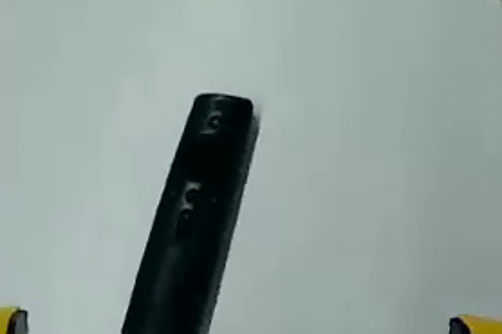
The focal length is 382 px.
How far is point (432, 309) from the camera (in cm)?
16.8
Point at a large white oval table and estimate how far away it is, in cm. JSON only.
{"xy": [367, 26], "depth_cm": 27.0}
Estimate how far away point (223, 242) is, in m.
0.195
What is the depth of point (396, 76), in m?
0.244
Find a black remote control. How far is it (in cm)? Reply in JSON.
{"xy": [192, 224], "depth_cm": 19.1}
